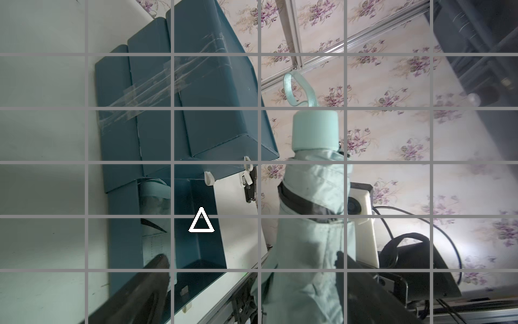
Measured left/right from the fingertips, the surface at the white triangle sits 4.7 in to the left.
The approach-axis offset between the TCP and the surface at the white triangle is 9.5 in.
